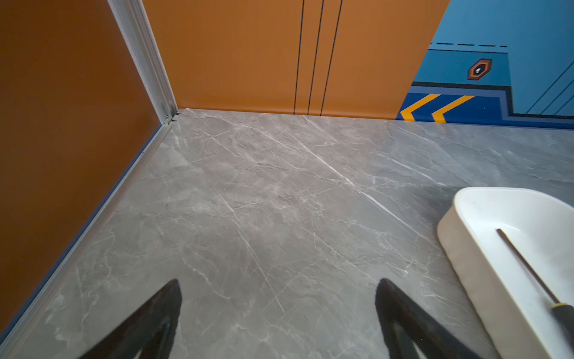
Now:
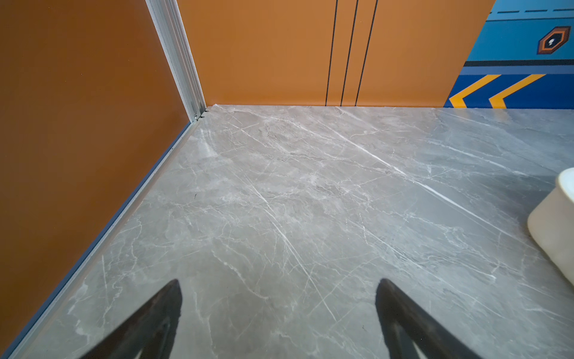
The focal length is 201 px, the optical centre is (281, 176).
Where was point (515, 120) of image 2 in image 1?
[448, 135]
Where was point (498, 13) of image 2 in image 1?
[437, 43]
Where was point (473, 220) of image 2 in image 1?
[400, 225]
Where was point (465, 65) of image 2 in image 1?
[412, 84]
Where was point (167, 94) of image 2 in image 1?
[135, 98]
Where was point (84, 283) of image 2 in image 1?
[60, 293]
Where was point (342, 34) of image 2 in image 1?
[308, 50]
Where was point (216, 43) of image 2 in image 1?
[186, 48]
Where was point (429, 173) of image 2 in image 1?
[373, 184]
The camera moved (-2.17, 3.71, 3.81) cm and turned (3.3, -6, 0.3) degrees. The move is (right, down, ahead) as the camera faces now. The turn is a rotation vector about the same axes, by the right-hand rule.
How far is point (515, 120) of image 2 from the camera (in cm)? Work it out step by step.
Same point in image 1: (448, 135)
Lens distortion: small
Without the rotation = (448, 135) rotated by (-3.3, 6, -0.3) degrees = (485, 142)
Shift in x = 485 − 515 = -30 px
Pixels from centre = 485 − 281 = 204 px
Depth = (focal length × move right − pixels from centre × move ahead) ÷ shift = (201 × (-2.17) − 204 × 3.81) ÷ (-30) = (-436.17 − 777.24) ÷ (-30) = -1213.41 ÷ (-30) = 40.4 cm
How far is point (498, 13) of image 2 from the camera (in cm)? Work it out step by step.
Same point in image 1: (437, 43)
Lens distortion: small, but non-square pixels can throw off triangulation
Depth by eye ≈ 36.8 cm
